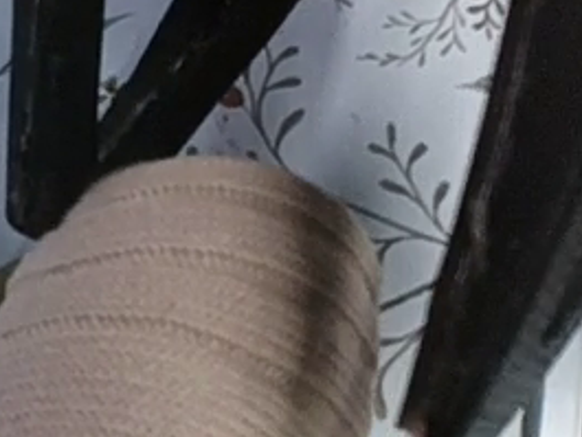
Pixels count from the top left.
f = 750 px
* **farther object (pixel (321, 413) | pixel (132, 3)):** pixel (132, 3)
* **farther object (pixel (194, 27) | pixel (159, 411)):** pixel (194, 27)
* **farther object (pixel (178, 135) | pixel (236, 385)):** pixel (178, 135)
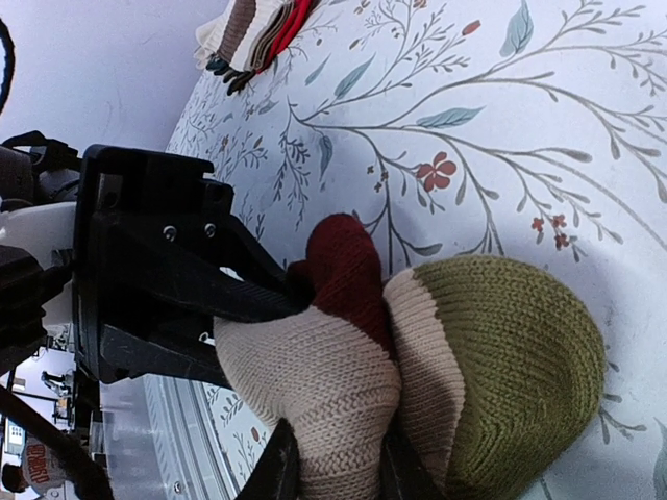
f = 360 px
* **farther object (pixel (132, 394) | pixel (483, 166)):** pixel (132, 394)
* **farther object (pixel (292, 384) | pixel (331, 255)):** pixel (331, 255)
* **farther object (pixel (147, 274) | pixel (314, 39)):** pixel (314, 39)
